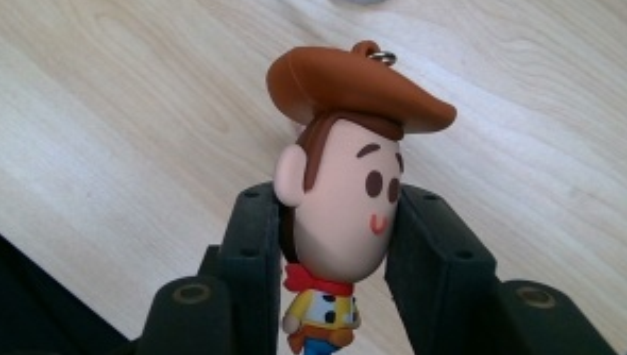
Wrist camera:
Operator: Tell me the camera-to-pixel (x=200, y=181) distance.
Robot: 27.5 centimeters
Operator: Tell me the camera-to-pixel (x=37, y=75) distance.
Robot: 27.4 centimeters
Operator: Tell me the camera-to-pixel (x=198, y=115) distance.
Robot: 27.7 centimeters
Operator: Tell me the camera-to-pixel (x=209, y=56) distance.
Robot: 27.9 centimeters
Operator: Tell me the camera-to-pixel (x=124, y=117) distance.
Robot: 27.5 centimeters
